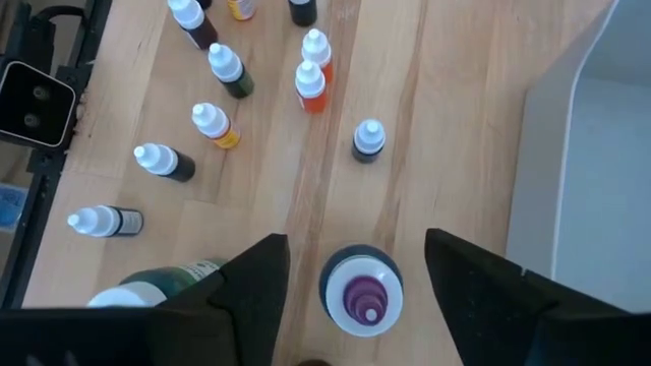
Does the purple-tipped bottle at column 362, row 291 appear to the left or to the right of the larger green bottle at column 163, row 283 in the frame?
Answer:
right
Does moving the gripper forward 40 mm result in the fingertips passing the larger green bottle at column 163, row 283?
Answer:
yep
